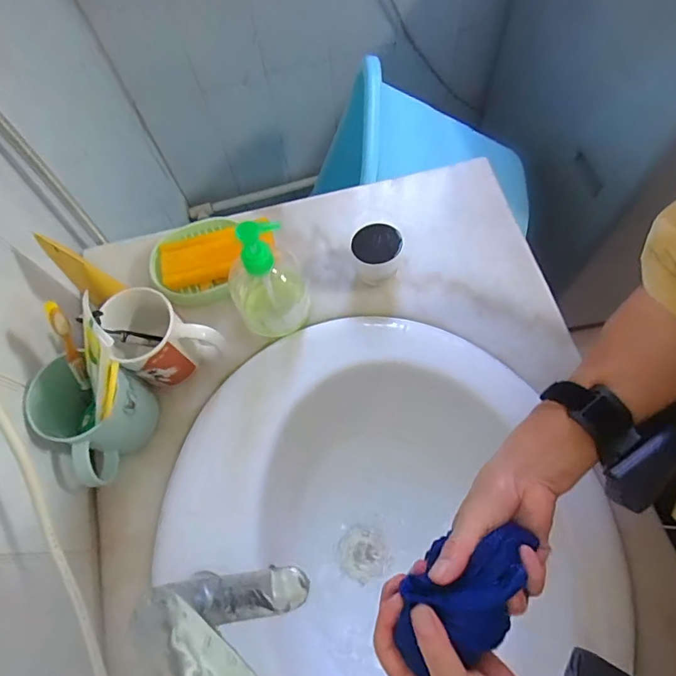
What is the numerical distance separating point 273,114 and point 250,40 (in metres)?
0.225

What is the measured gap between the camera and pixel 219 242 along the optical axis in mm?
574

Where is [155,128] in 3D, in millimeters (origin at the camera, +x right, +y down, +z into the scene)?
(-448, -515, 1181)

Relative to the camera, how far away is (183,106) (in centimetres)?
115.2

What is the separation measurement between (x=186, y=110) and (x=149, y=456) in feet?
3.083

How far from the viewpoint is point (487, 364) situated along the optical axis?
0.545 m

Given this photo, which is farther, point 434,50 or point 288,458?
point 434,50

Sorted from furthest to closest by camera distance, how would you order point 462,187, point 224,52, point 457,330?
point 224,52
point 462,187
point 457,330

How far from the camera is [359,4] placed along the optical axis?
108.0 centimetres

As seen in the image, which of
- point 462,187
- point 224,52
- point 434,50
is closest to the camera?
point 462,187

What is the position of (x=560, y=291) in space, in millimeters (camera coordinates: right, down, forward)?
(548, -114, 1186)

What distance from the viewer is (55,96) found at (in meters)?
0.735

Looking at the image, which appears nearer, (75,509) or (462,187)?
(75,509)

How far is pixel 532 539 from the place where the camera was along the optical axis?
0.364 meters

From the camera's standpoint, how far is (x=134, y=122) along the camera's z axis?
1.122 meters

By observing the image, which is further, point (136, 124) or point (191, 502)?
point (136, 124)

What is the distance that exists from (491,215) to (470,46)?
84.5cm

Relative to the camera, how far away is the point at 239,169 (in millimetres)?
1385

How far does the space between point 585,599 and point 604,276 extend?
824 mm

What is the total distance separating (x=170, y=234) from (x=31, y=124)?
0.279 m

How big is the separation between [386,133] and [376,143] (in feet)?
0.096

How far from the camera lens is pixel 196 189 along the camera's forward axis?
1375 millimetres

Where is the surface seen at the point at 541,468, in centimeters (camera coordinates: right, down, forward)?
(15.9, 10.3, 37.7)
